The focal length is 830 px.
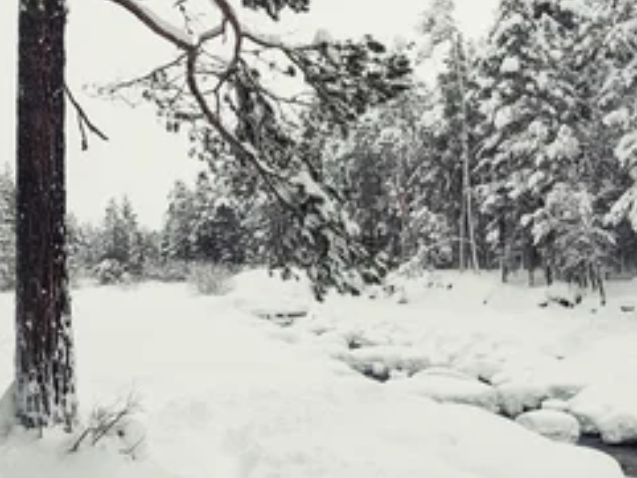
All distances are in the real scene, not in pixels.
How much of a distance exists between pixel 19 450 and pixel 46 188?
2037 mm

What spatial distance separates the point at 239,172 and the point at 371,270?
161 centimetres

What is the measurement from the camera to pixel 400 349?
71.3 ft

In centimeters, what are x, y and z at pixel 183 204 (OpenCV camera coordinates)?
(-998, -264, 6312)

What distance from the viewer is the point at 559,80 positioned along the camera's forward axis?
93.9 feet

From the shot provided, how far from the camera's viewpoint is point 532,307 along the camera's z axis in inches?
1181

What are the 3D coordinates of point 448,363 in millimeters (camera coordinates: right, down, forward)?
(3117, 2939, 19613)

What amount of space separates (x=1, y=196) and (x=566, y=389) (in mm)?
56970

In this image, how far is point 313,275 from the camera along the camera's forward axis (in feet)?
20.5

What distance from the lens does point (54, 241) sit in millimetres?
6931

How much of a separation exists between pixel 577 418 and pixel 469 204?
24.5 metres

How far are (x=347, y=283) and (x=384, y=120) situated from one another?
3786cm

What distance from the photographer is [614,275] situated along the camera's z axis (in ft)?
130

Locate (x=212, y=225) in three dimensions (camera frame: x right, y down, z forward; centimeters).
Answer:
(-749, -101, 6056)

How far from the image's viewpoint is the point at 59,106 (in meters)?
6.97

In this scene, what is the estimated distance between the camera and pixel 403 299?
1328 inches

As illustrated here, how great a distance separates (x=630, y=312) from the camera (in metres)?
26.0

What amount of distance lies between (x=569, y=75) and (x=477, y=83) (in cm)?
677
